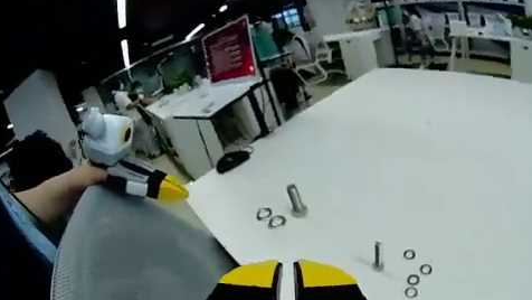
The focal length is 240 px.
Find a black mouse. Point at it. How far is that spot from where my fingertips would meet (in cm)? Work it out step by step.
Where the fingertips would meet: pixel (295, 254), depth ≈ 12.8 cm
Black mouse: pixel (234, 158), depth ≈ 73.2 cm
Ahead = object depth - fingertip depth = 73.2 - 12.8 = 60.4 cm
Right of the fingertips ≈ -14.2 cm
Down from the fingertips ≈ -5.3 cm
Straight-line distance = sqrt(ahead^2 + right^2 + down^2) = sqrt(60.4^2 + (-14.2)^2 + (-5.3)^2) = 62.3 cm
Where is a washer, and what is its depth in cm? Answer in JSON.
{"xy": [264, 213], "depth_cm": 49.8}
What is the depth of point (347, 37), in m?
3.386
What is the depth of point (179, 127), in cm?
240.2
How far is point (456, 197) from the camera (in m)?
0.344
